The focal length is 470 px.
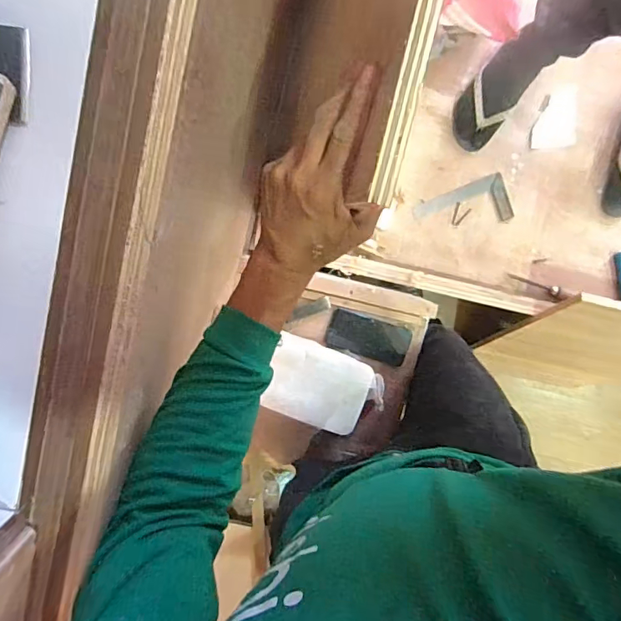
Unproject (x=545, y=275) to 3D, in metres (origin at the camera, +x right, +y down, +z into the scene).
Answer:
(0.533, -0.080, 1.066)

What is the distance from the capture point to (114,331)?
0.34 m

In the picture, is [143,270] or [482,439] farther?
[482,439]

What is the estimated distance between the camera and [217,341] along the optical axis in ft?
1.39

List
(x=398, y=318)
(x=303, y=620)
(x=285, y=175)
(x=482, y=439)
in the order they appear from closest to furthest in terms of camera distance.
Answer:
1. (x=303, y=620)
2. (x=285, y=175)
3. (x=482, y=439)
4. (x=398, y=318)

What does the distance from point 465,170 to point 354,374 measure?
0.53 meters

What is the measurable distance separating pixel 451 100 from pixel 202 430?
919 millimetres

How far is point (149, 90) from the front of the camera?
0.31 m

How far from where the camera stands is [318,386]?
805 millimetres

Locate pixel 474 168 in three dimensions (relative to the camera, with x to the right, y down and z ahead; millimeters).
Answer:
(355, -308, 1018)

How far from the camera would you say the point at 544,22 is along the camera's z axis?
0.85 meters

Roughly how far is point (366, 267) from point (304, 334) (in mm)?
220

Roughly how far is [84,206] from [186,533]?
10.38 inches

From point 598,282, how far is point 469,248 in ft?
0.94

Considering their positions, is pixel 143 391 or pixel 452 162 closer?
pixel 143 391

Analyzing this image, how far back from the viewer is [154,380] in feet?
1.44

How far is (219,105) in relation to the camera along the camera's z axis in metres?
0.44

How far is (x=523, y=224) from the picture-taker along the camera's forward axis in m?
1.04

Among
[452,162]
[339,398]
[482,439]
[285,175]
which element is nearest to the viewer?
[285,175]

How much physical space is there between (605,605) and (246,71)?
1.787 feet

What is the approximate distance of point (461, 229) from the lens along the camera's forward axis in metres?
1.04

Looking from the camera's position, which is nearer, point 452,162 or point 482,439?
point 482,439

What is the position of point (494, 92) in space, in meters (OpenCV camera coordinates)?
(0.379, -0.450, 0.968)
